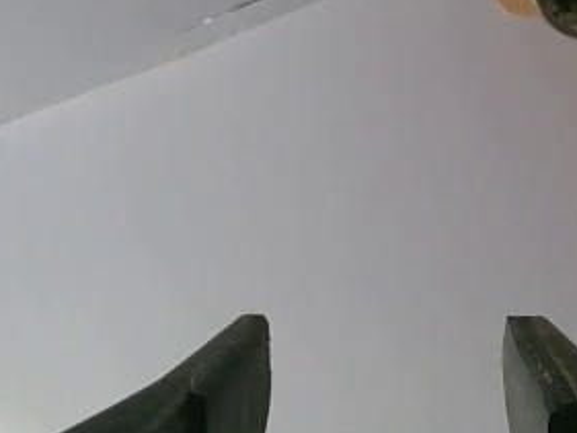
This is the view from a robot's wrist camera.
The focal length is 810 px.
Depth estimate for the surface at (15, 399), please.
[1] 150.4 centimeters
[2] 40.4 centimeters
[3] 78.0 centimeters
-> 3
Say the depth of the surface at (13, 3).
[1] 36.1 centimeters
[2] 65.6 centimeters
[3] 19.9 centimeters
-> 2
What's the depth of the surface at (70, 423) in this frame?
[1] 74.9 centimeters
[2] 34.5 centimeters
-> 1
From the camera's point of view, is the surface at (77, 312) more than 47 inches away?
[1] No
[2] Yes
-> 1
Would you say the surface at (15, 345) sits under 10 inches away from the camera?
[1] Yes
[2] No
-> 2
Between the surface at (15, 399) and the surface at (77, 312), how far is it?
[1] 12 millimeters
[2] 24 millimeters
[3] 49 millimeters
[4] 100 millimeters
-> 4
